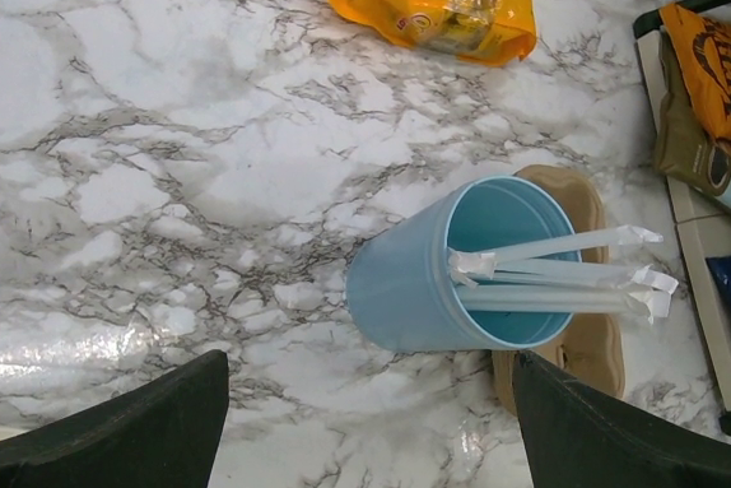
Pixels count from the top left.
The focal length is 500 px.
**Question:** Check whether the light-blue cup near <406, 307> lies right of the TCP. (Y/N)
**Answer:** Y

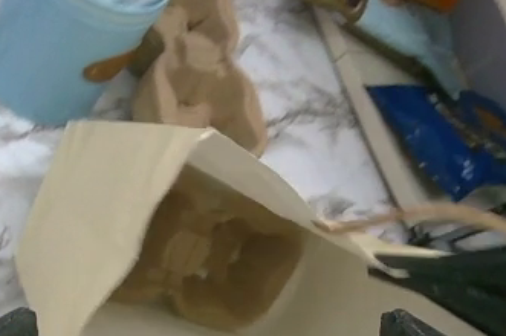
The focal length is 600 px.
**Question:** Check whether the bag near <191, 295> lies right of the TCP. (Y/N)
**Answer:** N

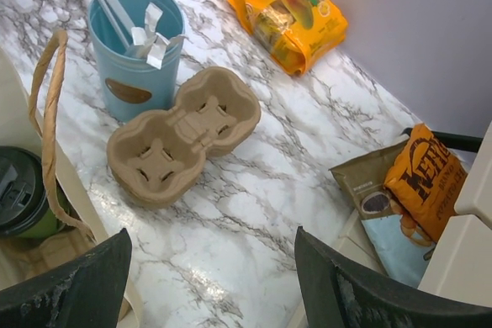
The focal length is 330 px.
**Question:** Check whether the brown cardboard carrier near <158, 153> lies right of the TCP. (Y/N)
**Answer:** N

